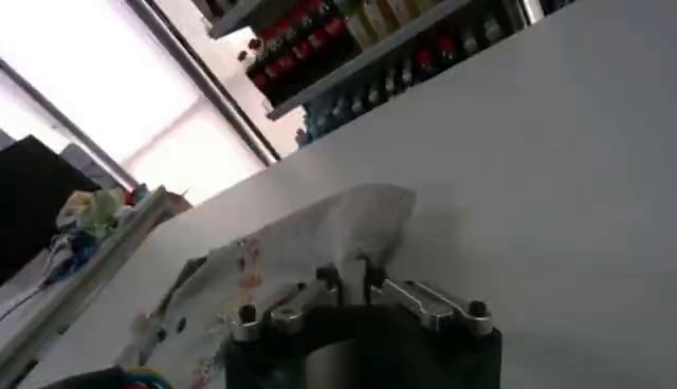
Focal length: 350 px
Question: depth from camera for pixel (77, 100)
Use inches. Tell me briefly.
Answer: From the lens, pixel (77, 100) is about 95.1 inches away.

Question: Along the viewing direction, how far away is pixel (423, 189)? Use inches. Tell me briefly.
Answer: The range from the camera to pixel (423, 189) is 11.3 inches.

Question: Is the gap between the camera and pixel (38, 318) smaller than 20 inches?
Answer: Nope

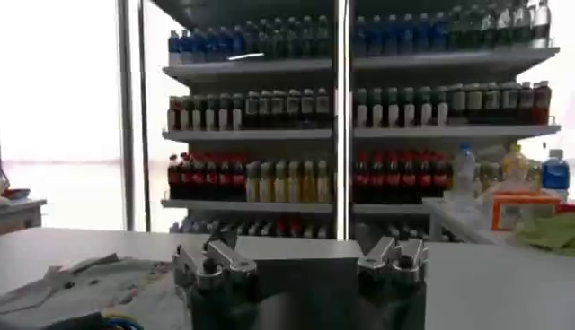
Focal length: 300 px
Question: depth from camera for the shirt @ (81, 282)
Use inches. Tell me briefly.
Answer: From the lens, the shirt @ (81, 282) is about 16.7 inches away.

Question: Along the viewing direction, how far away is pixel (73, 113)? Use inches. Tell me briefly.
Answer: The range from the camera to pixel (73, 113) is 92.7 inches.

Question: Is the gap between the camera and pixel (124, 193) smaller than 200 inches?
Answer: Yep

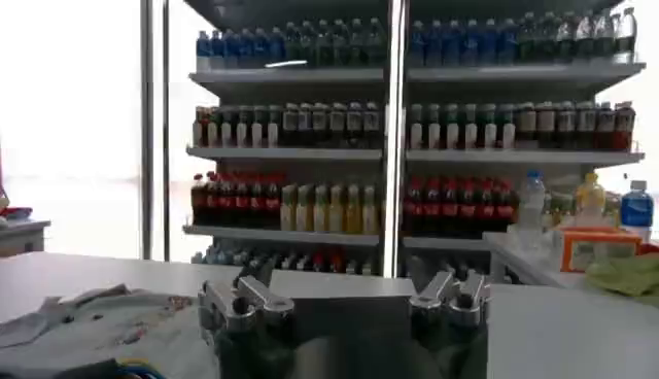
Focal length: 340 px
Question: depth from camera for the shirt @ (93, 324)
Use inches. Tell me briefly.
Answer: From the lens, the shirt @ (93, 324) is about 15.9 inches away.

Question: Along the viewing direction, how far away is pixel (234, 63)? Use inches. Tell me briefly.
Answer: The range from the camera to pixel (234, 63) is 62.0 inches.

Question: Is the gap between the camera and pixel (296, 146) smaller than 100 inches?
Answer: Yep

